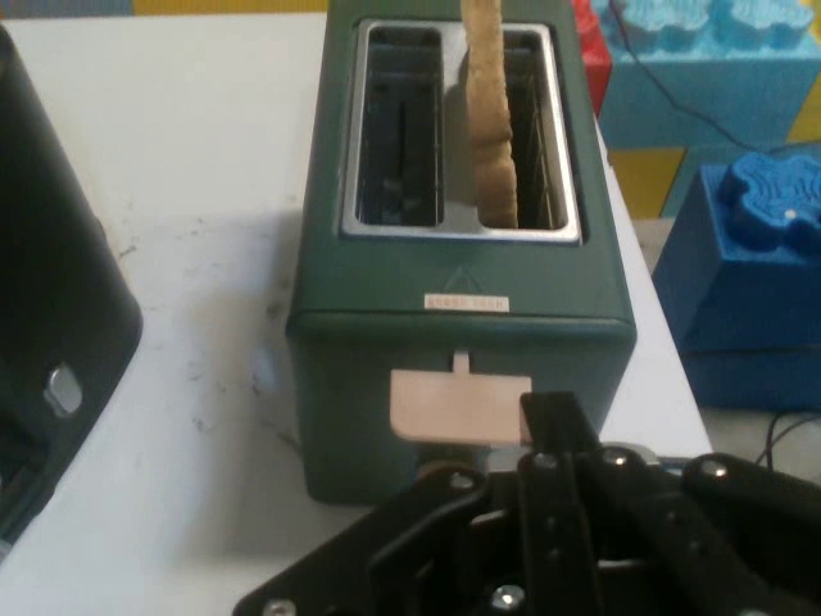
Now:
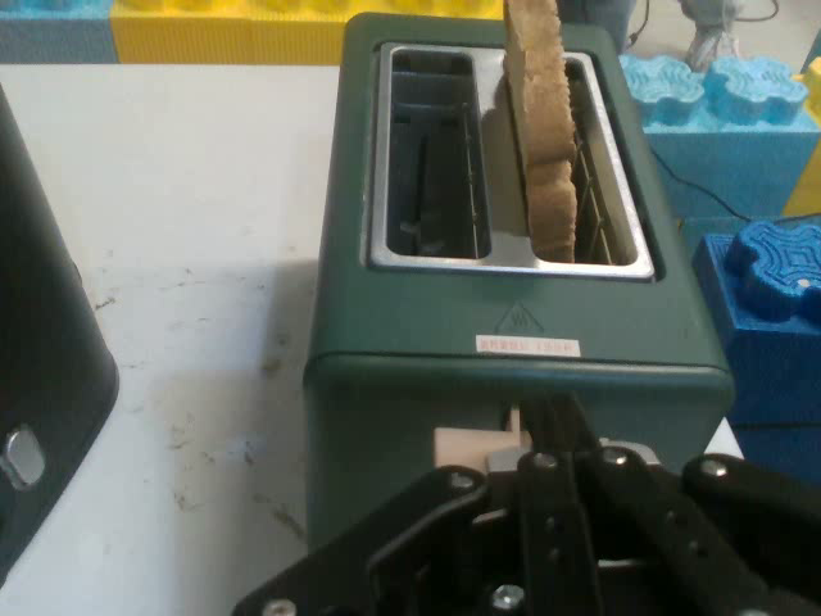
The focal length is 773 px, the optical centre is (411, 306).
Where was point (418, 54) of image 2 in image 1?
[393, 29]
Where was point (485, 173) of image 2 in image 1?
[444, 148]
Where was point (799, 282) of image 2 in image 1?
[786, 214]
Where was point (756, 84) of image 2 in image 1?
[761, 8]
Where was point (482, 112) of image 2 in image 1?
[446, 88]
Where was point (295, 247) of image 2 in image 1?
[296, 196]
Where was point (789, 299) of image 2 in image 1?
[776, 230]
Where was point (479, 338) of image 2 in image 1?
[427, 297]
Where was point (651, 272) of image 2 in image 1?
[577, 236]
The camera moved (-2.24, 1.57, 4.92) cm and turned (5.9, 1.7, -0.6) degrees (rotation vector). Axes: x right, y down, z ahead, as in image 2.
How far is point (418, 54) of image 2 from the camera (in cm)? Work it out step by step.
In image 1: (393, 29)
Lens distortion: small
Without the rotation = (393, 29) rotated by (-5.9, -1.7, 0.6) degrees = (373, 115)
Disparity in y = 115 - 54 = 61 px
Pixels from centre = 115 - 306 = -191 px
Depth = (focal length × move down - pixels from centre × move ahead) / disparity = (773 × 1.57 - (-191) × 4.92) / 61 = (1213.61 - (-939.72)) / 61 = 2153.33 / 61 = 35.3 cm
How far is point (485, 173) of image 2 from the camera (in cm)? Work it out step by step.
In image 1: (444, 148)
Lens distortion: small
Without the rotation = (444, 148) rotated by (-5.9, -1.7, 0.6) degrees = (422, 230)
Disparity in x = 422 - 485 = -63 px
Pixels from centre = 422 - 411 = 11 px
Depth = (focal length × move right - pixels from centre × move ahead) / disparity = (773 × (-2.24) - 11 × 4.92) / (-63) = (-1731.52 - 54.12) / (-63) = -1785.64 / (-63) = 28.3 cm
